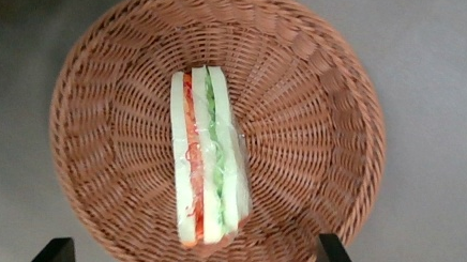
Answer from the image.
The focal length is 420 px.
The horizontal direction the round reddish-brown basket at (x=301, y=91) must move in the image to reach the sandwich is left.
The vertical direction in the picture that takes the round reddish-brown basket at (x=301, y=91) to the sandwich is down.
